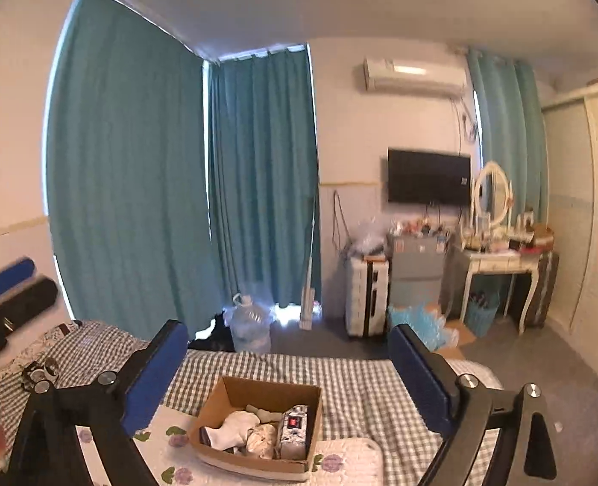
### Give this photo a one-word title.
Bedroom

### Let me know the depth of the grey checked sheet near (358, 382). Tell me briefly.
It's about 0.61 m away.

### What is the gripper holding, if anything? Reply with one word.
Nothing

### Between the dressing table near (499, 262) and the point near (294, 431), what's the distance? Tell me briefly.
Estimated: 1.86 m.

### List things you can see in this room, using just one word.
Curtains

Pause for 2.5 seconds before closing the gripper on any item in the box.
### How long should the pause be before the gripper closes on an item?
The pause should be 2.5 seconds.

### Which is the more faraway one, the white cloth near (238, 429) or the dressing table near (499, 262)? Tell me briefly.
The dressing table, it's more distant.

